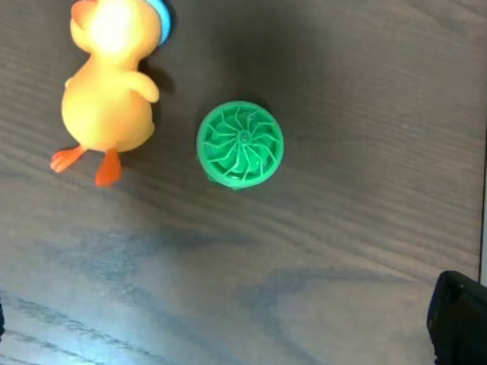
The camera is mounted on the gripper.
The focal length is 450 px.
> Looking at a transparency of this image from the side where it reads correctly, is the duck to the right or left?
left
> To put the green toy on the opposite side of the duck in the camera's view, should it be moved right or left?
left
